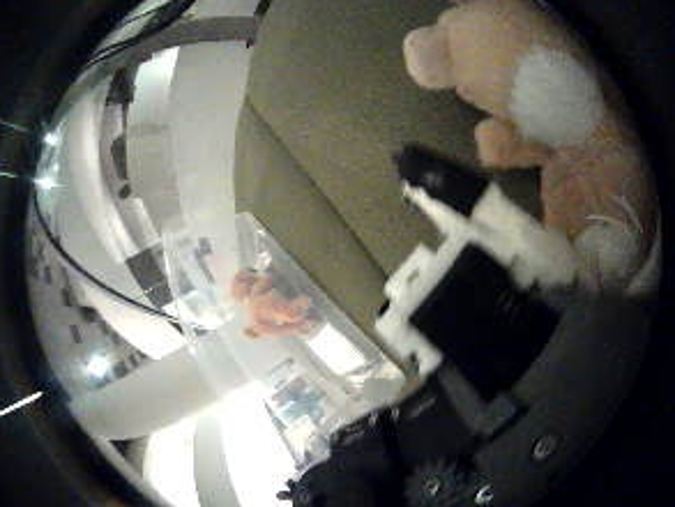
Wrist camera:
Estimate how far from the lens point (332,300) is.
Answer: 260mm
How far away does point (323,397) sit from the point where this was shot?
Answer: 146mm
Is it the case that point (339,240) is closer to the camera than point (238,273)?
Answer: Yes
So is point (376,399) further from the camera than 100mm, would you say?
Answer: Yes
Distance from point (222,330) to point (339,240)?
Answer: 165mm
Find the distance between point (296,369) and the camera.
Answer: 160mm
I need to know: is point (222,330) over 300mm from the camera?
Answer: No
